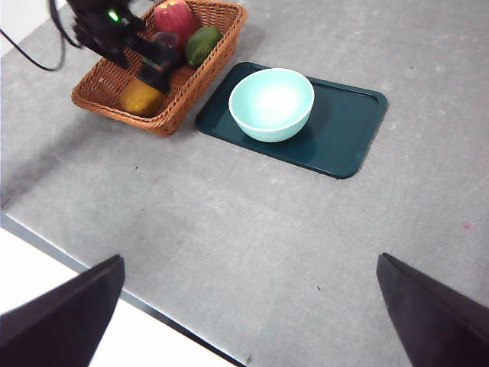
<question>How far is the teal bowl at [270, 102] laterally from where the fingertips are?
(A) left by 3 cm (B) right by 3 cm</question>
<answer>B</answer>
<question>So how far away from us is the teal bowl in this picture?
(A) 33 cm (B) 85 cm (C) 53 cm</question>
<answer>C</answer>
